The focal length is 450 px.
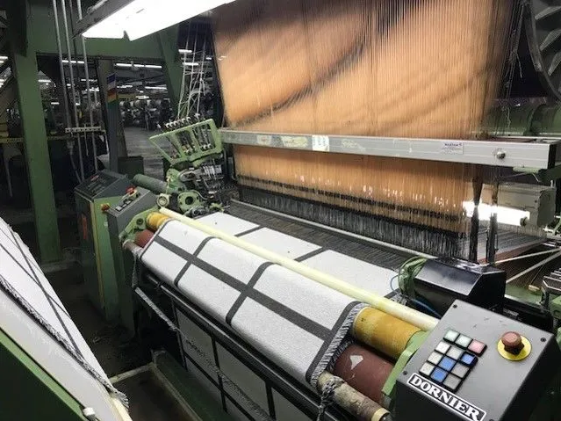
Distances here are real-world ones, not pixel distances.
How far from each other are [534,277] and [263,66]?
1451mm

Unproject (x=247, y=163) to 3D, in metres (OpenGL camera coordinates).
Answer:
(-0.18, 0.26, -2.43)

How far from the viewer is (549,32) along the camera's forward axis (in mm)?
1319

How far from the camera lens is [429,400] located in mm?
945

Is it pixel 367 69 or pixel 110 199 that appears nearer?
pixel 367 69

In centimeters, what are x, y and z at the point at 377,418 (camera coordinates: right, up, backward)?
(23, -49, -107)

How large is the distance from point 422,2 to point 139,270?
6.43 ft

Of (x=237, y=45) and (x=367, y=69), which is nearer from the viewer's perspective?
(x=367, y=69)

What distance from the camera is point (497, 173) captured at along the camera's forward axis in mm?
1373

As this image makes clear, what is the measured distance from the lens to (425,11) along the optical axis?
1.42 metres

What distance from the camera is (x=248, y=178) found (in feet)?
8.12

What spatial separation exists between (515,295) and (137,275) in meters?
1.95

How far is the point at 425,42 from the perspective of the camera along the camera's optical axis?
144 centimetres

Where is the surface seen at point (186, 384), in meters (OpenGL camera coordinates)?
(-0.55, -1.03, -2.65)

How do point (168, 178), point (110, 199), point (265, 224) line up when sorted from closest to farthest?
point (265, 224), point (168, 178), point (110, 199)

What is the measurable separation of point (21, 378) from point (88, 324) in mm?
3628

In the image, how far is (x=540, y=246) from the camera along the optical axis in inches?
74.4

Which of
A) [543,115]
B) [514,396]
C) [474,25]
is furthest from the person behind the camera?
[543,115]

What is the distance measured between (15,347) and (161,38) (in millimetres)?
4437

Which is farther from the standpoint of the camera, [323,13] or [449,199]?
[323,13]

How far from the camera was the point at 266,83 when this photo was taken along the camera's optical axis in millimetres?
2143

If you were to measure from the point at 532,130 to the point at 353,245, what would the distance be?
77cm

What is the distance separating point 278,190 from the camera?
2.28m
